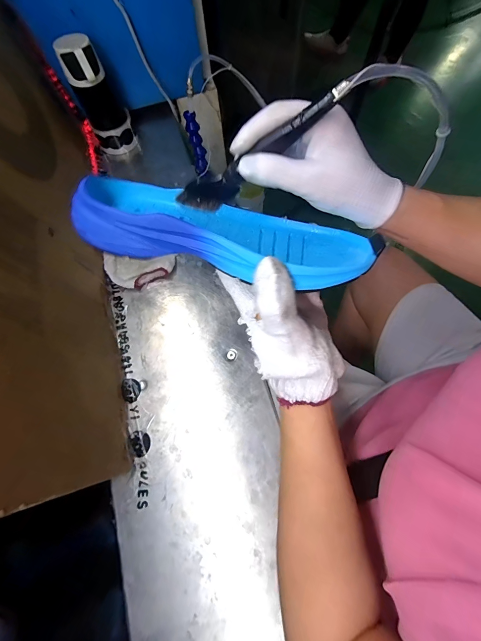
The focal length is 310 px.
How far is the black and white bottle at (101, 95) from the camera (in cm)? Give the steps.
Opposite edges: (66, 34), (127, 155)
Real size parallel to the image plane ≈ 25.8 cm
Size in pixels = √((127 - 66)² + (155 - 34)²) = 136 px
Depth = focal length · real size / size in pixels = 310 · 25.8 / 136 = 58.8 cm
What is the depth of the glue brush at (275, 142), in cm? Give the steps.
Opposite edges: (180, 203), (354, 87)
Real size parallel to the image plane ≈ 16.3 cm
Size in pixels = √((354 - 180)² + (203 - 87)²) = 209 px
Depth = focal length · real size / size in pixels = 310 · 16.3 / 209 = 24.2 cm
